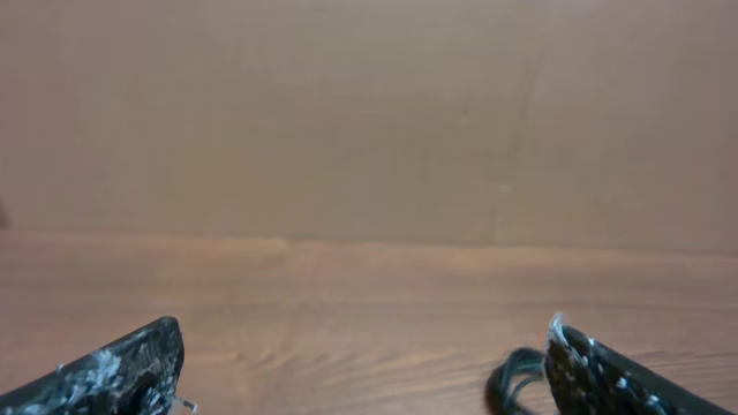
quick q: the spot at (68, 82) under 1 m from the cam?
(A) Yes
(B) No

(A) Yes

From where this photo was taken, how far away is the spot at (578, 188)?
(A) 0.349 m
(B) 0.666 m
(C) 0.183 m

(B) 0.666 m

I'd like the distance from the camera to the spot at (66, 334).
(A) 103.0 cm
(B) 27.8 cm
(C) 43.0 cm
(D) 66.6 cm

(C) 43.0 cm

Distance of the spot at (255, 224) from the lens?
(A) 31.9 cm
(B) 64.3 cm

(B) 64.3 cm

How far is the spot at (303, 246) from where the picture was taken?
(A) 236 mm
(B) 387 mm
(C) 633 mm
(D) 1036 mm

(C) 633 mm

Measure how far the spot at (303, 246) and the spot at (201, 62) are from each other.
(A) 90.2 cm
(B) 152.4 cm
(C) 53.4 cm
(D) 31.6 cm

(D) 31.6 cm

